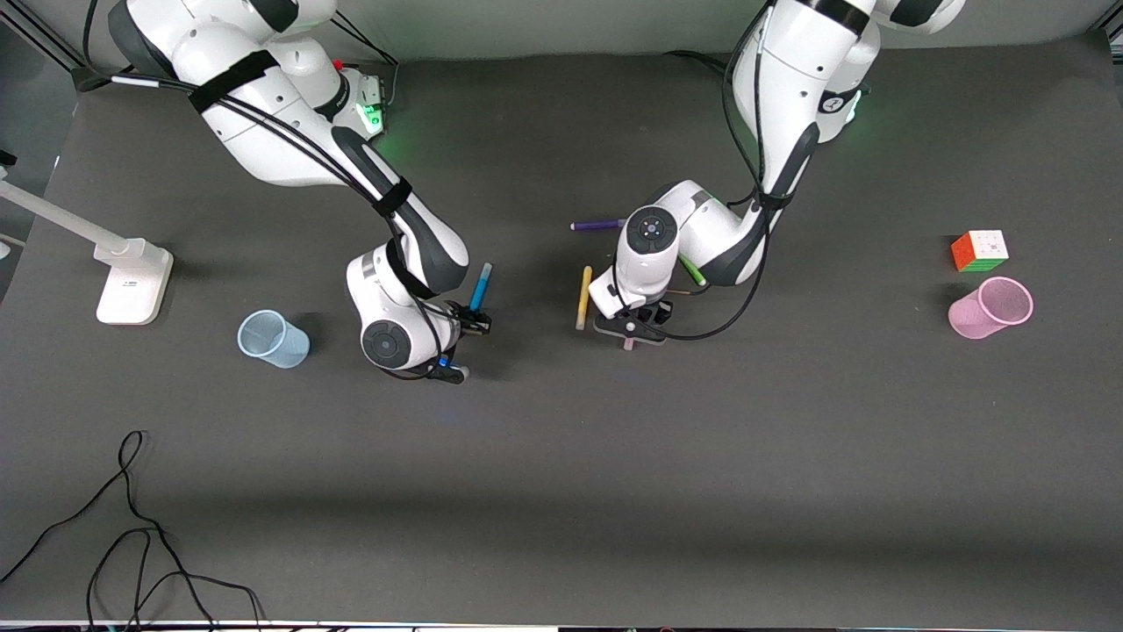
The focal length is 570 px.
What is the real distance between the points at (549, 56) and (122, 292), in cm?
103.6
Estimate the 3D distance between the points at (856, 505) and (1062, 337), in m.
0.510
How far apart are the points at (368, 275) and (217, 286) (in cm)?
58.5
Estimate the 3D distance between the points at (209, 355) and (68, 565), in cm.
41.3
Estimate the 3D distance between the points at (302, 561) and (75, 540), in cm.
41.4
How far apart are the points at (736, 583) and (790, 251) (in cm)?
62.3
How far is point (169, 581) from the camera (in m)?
0.972
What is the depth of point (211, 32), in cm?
61.1
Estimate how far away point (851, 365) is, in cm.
105.2
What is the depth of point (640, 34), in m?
1.298
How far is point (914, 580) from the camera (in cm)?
92.7
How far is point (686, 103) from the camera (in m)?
1.277
